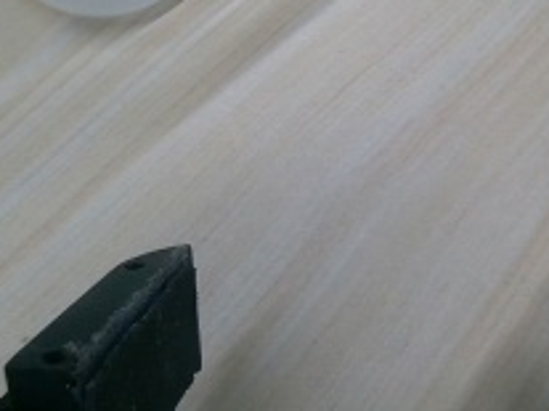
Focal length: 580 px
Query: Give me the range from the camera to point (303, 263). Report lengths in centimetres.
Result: 12.5 centimeters
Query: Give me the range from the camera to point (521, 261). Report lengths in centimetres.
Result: 12.0 centimeters
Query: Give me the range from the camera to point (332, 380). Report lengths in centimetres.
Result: 11.2 centimeters
